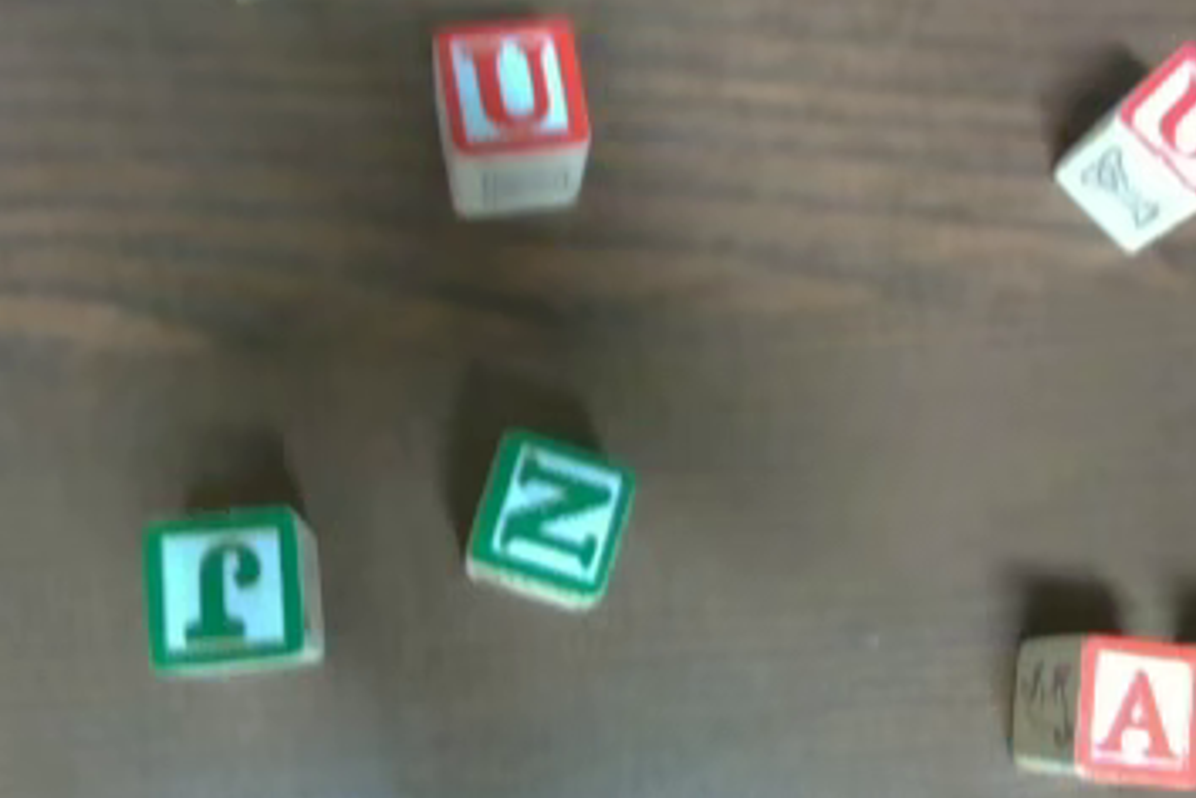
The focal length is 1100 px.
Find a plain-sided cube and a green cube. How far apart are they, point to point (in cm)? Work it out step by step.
Plain-sided cube: pixel (228, 562), depth ≈ 21.7 cm
Green cube: pixel (552, 519), depth ≈ 22.6 cm
Offset in the image plane ≈ 6.4 cm
Depth offset = 22.6 − 21.7 = 0.9 cm
Total distance = √(offset in the image plane² + depth offset²) = √(6.4² + 0.9²) = 6.5 cm
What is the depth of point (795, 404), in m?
0.269
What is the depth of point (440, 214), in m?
0.263
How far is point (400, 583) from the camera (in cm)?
25.1
